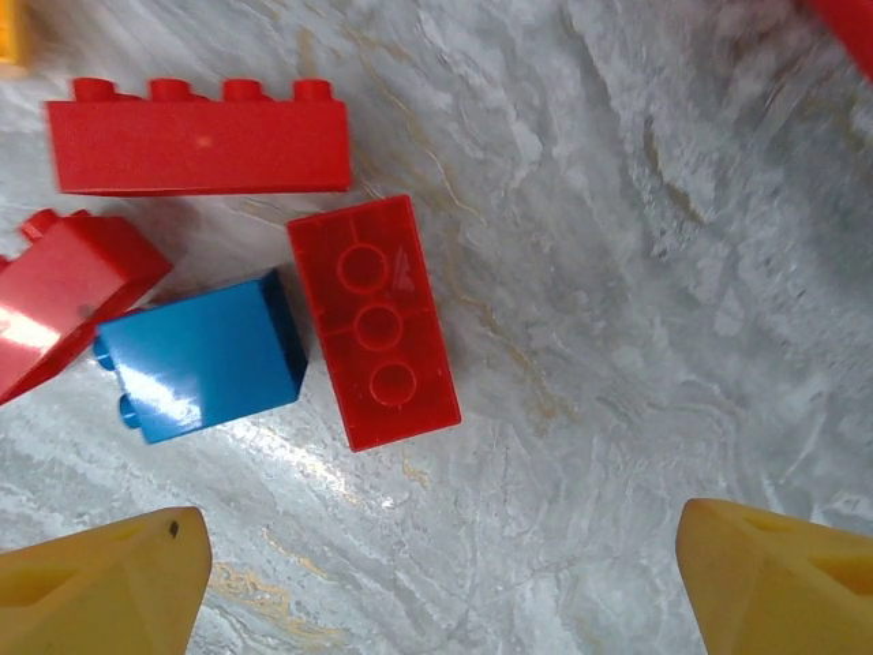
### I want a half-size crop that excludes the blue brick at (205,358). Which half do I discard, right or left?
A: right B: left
B

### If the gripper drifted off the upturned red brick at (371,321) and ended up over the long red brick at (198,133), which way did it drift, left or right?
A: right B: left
B

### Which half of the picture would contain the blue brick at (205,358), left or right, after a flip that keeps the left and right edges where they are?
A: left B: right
A

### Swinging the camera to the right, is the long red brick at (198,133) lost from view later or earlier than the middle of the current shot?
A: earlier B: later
A

